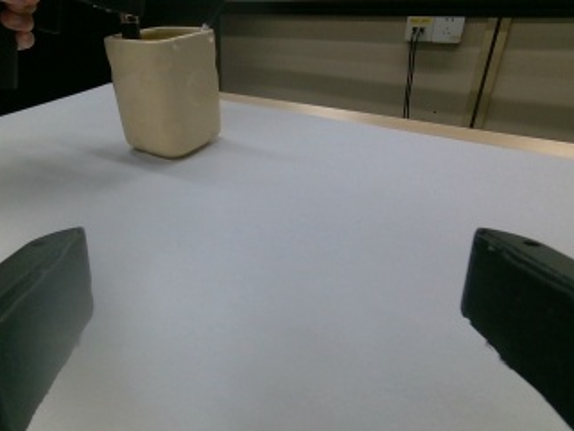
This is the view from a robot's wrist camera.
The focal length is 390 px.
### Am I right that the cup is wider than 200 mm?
no

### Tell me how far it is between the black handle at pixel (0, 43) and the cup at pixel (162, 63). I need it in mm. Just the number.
131

